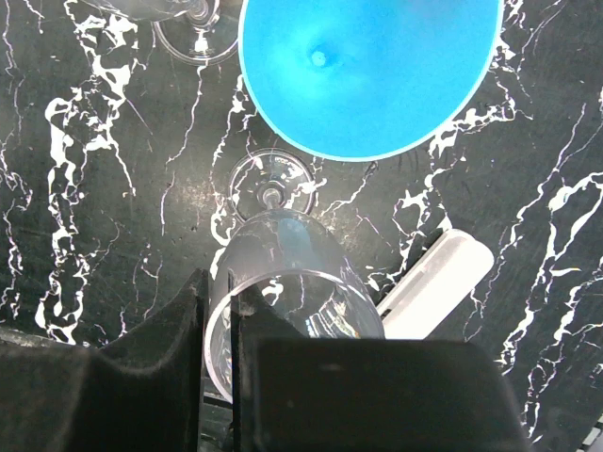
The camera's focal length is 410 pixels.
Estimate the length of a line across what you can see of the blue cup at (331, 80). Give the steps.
Real size ≈ 7.8 cm
Edges: (245, 80), (481, 80)
Size in the image = 481 - 245 = 236 px
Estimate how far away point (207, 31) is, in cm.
28.2
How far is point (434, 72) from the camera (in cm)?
15.3
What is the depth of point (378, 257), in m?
0.335
